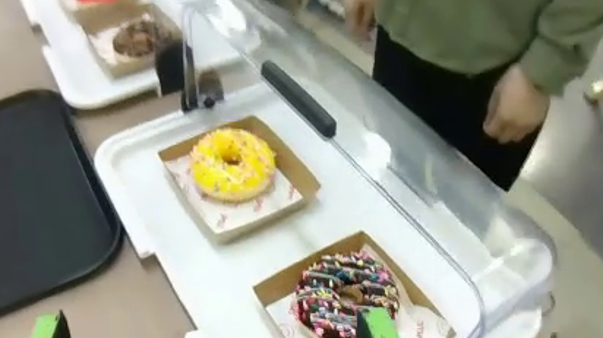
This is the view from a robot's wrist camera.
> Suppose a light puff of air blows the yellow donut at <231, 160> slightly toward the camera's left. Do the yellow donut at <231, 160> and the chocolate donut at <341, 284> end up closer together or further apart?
Further apart.
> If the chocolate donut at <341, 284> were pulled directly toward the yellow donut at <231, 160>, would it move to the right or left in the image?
Left.
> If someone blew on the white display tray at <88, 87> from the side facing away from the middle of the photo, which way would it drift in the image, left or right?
Right.
